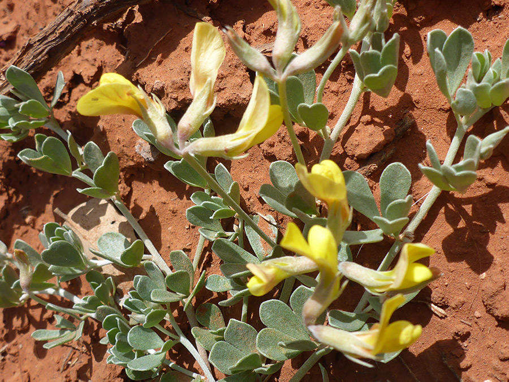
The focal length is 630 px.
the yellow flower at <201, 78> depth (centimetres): 10.3
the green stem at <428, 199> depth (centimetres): 10.8
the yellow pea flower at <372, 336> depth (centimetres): 8.6
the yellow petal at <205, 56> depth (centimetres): 10.3
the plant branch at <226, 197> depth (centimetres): 10.4
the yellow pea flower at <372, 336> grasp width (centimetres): 0.9
